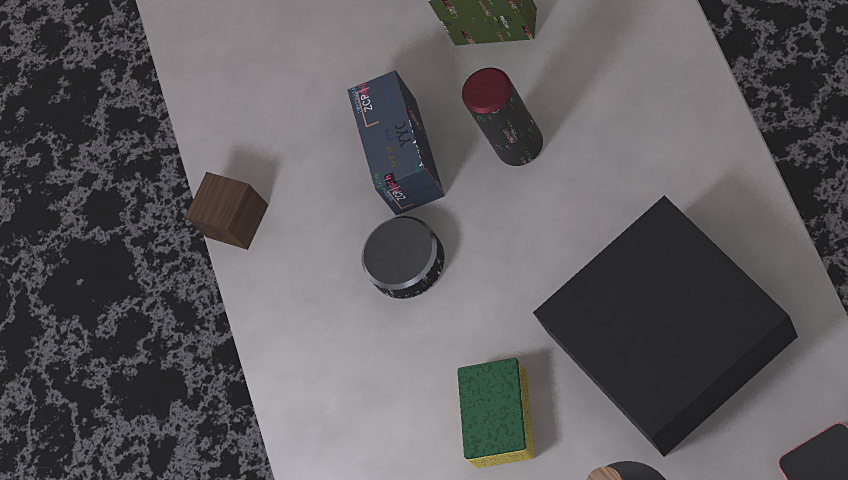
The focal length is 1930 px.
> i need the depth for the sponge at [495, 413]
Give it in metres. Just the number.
1.94
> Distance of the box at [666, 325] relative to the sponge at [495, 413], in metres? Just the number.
0.19
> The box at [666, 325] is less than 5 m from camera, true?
yes
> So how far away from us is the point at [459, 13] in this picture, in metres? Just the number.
2.11
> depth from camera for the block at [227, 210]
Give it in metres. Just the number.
2.11
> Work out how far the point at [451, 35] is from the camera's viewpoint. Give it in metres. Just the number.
2.15
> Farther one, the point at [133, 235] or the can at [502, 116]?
point at [133, 235]
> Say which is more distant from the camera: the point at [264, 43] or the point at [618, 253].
point at [264, 43]
